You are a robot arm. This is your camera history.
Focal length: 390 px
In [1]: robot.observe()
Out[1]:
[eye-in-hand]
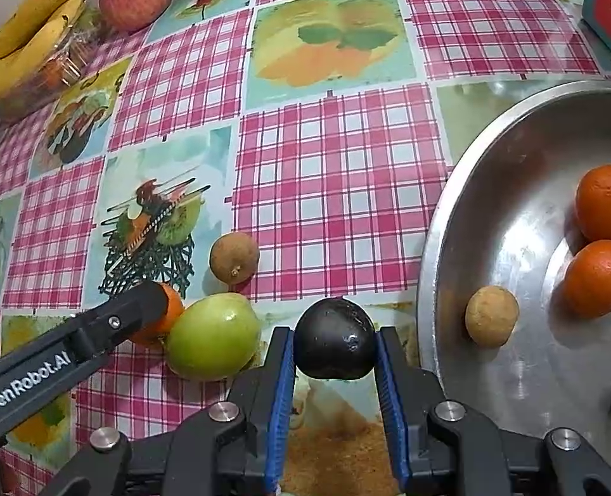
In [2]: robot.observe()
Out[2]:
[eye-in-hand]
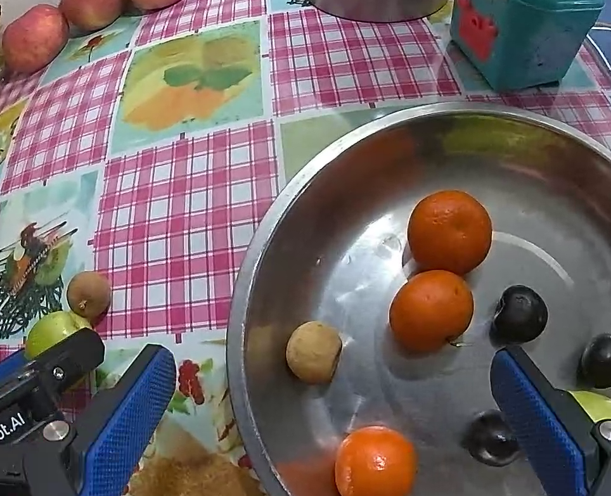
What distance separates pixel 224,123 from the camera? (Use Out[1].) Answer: Pixel 224,123 is at a depth of 25.1 cm.
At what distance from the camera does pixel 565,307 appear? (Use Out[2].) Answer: From where the picture was taken, pixel 565,307 is about 16.7 cm away.
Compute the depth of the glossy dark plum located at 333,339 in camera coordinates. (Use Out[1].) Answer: Measured from the camera, the glossy dark plum located at 333,339 is 11.2 cm away.
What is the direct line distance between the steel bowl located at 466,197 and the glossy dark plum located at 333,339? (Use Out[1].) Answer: The real-world distance between the steel bowl located at 466,197 and the glossy dark plum located at 333,339 is approximately 9.0 cm.
